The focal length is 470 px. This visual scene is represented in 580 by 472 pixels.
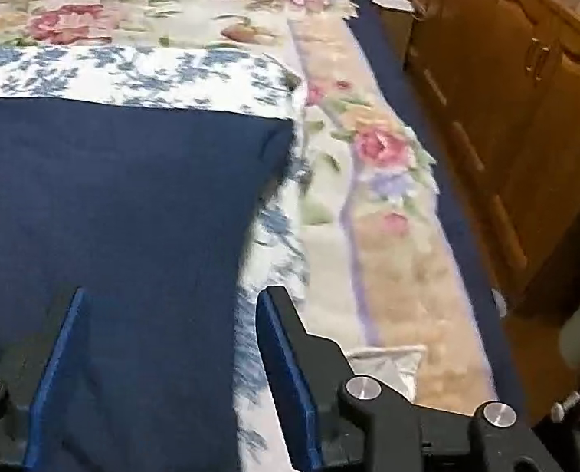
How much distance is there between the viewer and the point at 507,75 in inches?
50.29

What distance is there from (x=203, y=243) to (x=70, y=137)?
14.8 centimetres

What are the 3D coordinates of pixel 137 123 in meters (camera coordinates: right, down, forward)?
(-0.108, -0.080, 0.324)

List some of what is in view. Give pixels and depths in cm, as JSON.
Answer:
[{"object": "rose-patterned cover", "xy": [375, 208], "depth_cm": 69.8}, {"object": "wooden cabinet", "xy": [529, 93], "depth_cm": 118.1}]

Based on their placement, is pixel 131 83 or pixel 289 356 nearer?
pixel 289 356

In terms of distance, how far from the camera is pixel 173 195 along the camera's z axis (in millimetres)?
274

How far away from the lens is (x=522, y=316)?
4.173ft

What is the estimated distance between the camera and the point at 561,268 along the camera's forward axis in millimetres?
1153

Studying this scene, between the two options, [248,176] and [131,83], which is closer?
[248,176]

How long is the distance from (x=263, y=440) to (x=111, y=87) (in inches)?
12.71

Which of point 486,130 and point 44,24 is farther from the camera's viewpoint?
point 486,130

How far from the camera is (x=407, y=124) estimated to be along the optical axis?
91.8 centimetres

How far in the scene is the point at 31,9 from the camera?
3.500ft

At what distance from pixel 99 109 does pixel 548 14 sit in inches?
47.53

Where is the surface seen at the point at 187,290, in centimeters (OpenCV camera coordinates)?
(-4.8, 2.6, 22.5)

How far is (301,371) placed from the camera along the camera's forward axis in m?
0.091

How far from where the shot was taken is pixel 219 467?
172 millimetres

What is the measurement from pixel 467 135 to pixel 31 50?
4.738 feet
